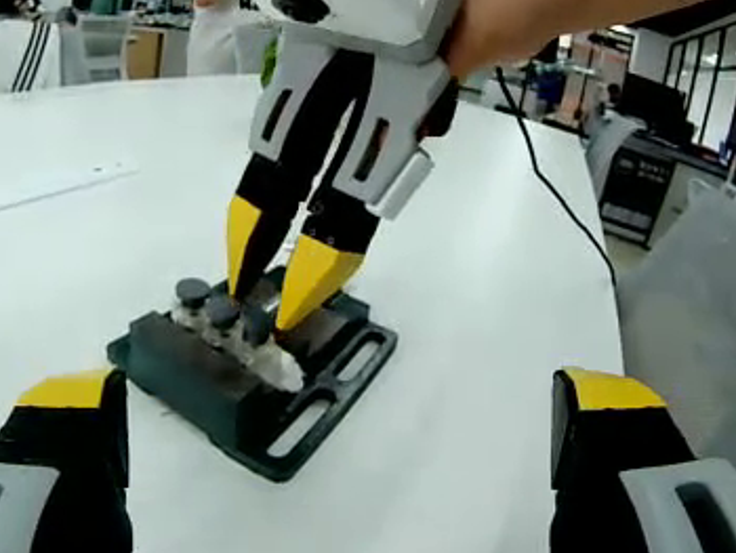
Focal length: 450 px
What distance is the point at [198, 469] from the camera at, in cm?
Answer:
20.0 cm
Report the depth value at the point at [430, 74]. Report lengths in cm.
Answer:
15.8 cm
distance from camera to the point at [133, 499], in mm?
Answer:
172 mm
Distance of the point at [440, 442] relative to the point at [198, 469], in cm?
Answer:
13.6 cm
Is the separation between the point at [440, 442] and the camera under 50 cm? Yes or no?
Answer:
yes
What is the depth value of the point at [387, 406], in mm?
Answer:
271 mm
